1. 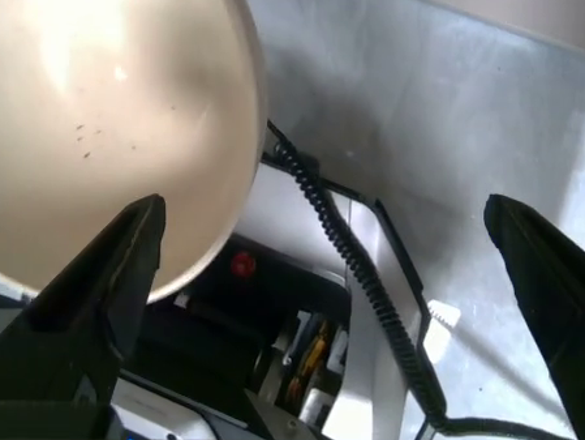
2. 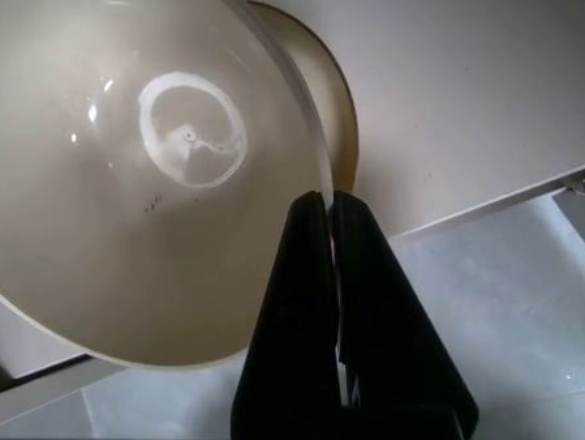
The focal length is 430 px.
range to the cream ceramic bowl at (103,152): 20.3 centimetres
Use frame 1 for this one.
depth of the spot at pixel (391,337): 49.3 centimetres
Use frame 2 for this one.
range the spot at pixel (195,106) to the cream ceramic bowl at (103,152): 5.0 centimetres
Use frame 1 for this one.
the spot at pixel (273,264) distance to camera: 51.5 centimetres
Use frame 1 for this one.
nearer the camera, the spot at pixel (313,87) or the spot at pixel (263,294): The spot at pixel (263,294)
